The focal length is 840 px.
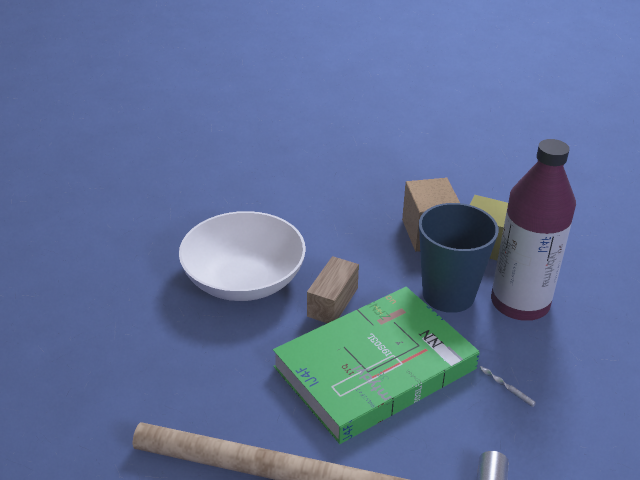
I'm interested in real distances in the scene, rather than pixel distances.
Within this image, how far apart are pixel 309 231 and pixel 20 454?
0.43 metres

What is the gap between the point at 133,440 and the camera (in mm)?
773

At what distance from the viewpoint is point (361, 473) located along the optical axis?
0.74 metres

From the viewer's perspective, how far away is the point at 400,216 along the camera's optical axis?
107.8 centimetres

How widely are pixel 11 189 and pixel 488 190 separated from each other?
63.8 centimetres

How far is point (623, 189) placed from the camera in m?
1.13

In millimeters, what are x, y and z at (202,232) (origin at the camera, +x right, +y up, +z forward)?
(-139, 9, 993)

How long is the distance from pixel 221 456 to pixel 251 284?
0.26 meters

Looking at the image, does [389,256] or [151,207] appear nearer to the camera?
[389,256]

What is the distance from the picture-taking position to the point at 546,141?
0.84 m

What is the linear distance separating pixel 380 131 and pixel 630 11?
672 mm

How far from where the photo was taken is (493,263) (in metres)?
1.01

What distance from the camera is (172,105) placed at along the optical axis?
1295 millimetres

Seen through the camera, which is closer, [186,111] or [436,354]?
[436,354]

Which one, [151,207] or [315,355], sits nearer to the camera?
[315,355]

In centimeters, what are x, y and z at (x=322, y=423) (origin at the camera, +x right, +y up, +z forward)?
(0.2, -17.8, 81.4)

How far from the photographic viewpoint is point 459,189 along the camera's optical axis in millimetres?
1127
